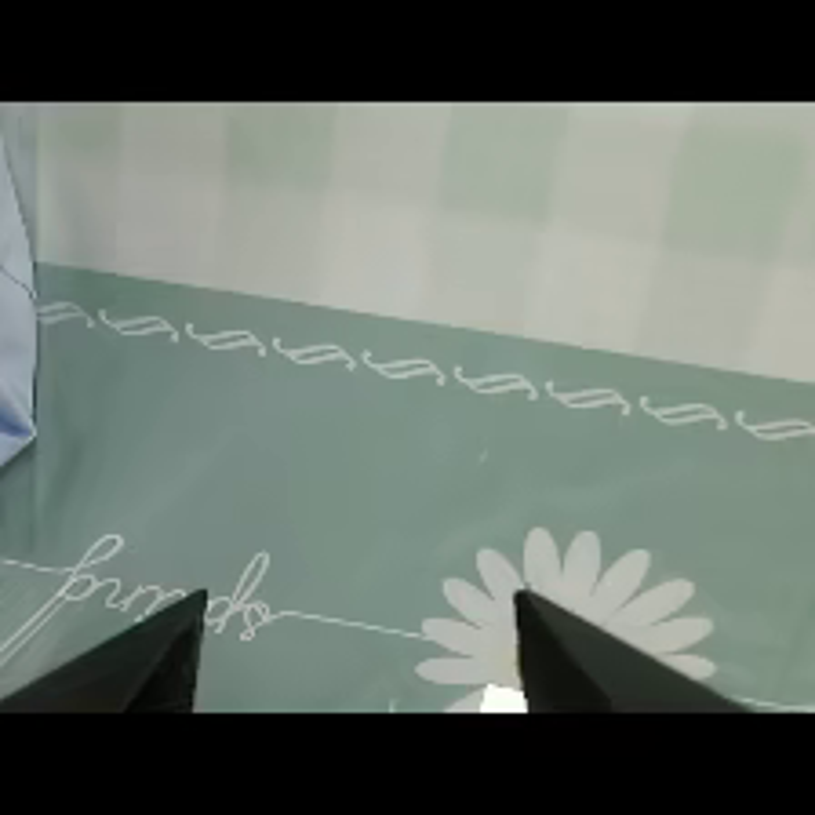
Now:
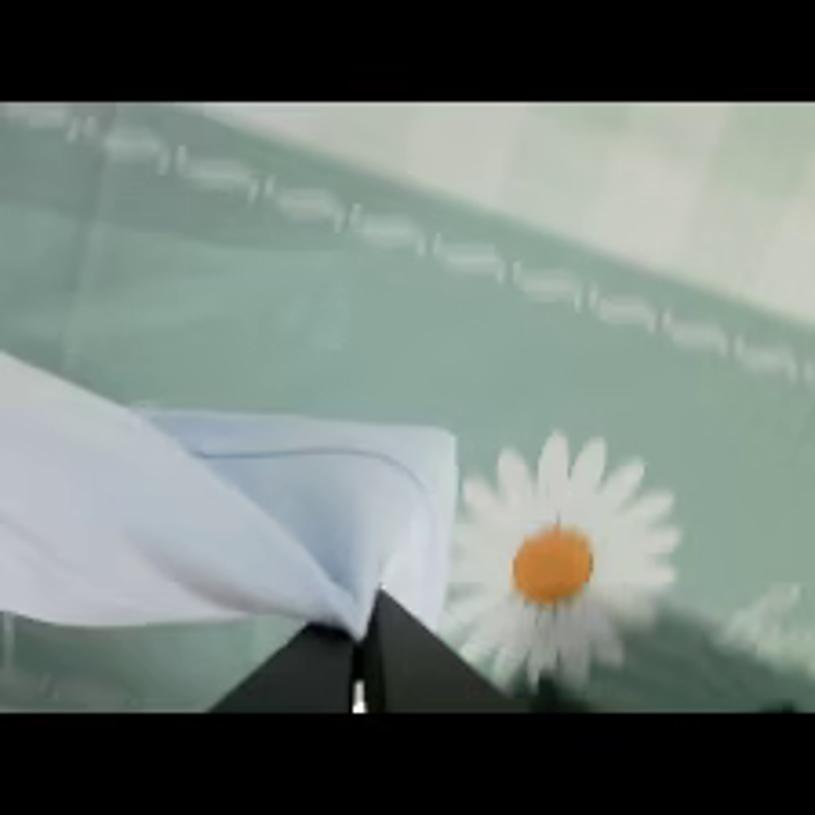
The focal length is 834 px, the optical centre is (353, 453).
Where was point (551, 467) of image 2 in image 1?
[541, 563]
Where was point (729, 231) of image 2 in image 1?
[714, 285]
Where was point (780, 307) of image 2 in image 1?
[797, 364]
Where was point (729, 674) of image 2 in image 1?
out of view
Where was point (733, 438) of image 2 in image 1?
[762, 519]
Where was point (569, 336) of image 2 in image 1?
[539, 421]
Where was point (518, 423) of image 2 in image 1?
[495, 519]
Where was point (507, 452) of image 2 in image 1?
[488, 550]
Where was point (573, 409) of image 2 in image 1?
[556, 499]
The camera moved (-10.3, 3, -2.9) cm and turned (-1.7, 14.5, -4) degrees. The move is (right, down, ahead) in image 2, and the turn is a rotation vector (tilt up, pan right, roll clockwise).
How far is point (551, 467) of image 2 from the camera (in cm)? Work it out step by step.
In image 1: (541, 563)
Lens distortion: small
Without the rotation = (541, 563) rotated by (1.7, -14.5, 4) degrees = (320, 541)
Disparity in x = 320 - 551 = -231 px
Pixels from centre = 320 - 353 = -33 px
Depth = (focal length × move right - pixels from centre × move ahead) / disparity = (834 × (-10.3) - (-33) × (-2.9)) / (-231) = (-8590.2 - 95.7) / (-231) = -8685.9 / (-231) = 37.6 cm
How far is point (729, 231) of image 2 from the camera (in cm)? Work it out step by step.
In image 1: (714, 285)
Lens distortion: small
Without the rotation = (714, 285) rotated by (1.7, -14.5, 4) degrees = (496, 289)
Disparity in x = 496 - 729 = -233 px
Pixels from centre = 496 - 353 = 143 px
Depth = (focal length × move right - pixels from centre × move ahead) / disparity = (834 × (-10.3) - 143 × (-2.9)) / (-233) = (-8590.2 - (-414.7)) / (-233) = -8175.5 / (-233) = 35.1 cm
